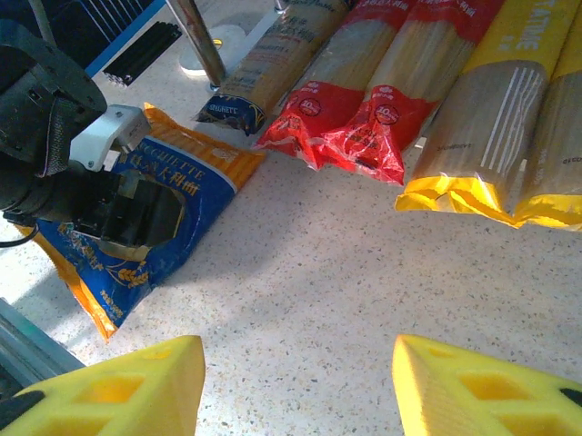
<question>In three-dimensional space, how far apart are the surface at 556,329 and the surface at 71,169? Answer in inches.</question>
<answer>Measured in 3D, the distance from the surface at 556,329 to the surface at 71,169 is 16.3 inches.</answer>
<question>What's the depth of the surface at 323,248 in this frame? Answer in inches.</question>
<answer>The estimated depth of the surface at 323,248 from the camera is 14.4 inches.</answer>
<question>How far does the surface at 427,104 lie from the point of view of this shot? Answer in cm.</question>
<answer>From the viewpoint of this photo, the surface at 427,104 is 30.2 centimeters away.</answer>
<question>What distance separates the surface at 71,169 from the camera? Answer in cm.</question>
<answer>Looking through the camera, the surface at 71,169 is about 29.3 centimeters away.</answer>
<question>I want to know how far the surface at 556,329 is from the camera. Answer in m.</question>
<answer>The depth of the surface at 556,329 is 0.278 meters.</answer>
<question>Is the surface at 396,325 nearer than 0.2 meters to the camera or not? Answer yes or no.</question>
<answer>No.</answer>
